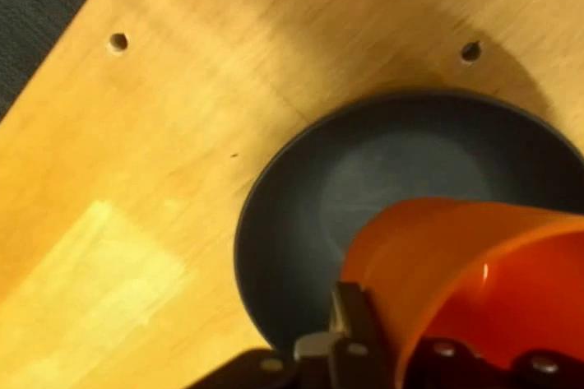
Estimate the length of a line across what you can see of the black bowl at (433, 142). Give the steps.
Physical span ≈ 15.2 cm
Edge pixels: (234, 265), (554, 128)
Span in the image = sqrt((554 - 234)^2 + (265 - 128)^2) = 348 px
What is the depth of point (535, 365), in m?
0.120
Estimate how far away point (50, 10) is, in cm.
110.5
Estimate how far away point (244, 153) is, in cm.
33.6
